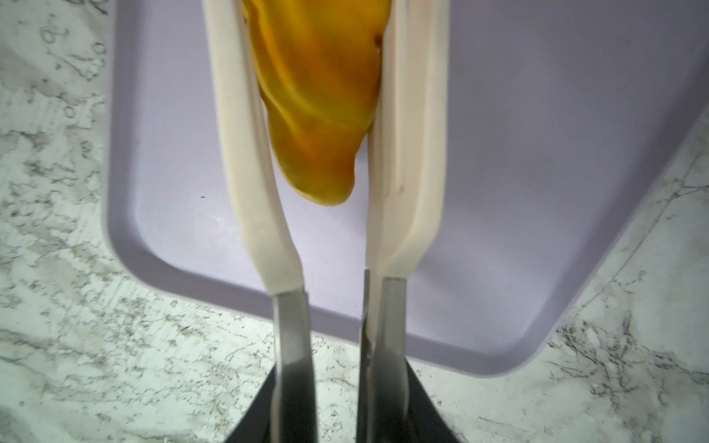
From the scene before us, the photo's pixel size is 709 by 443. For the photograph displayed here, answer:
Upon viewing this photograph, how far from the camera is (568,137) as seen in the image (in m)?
0.13

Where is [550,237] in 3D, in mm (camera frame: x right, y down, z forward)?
(124, 14, 149)

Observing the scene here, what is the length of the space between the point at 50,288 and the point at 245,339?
12.2 cm

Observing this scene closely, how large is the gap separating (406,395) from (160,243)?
0.15 metres

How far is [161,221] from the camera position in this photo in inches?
5.55

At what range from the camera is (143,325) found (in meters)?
0.16

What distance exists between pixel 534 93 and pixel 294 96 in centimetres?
12.4

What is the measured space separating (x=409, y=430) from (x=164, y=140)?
0.505 feet

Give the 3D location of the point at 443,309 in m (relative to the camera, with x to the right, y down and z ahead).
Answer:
(0.066, 0.060, 0.164)

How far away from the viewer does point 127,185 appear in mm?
134

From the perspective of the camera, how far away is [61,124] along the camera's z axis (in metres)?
0.13

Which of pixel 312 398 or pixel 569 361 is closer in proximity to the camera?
pixel 312 398

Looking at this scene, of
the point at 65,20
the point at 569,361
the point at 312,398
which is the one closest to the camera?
the point at 312,398

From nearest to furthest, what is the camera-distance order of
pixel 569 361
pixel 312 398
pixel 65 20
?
1. pixel 312 398
2. pixel 65 20
3. pixel 569 361

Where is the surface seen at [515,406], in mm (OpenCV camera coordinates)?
(136, 144, 197)

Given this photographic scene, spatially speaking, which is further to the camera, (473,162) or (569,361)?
(569,361)

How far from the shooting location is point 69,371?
174 millimetres

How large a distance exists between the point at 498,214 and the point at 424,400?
0.373 ft

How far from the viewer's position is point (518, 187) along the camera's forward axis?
13.9cm

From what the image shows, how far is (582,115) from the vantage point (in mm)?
129

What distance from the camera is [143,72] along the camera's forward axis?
0.12 metres

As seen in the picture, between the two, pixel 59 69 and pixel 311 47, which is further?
pixel 59 69

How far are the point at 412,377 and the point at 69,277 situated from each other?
8.09 inches
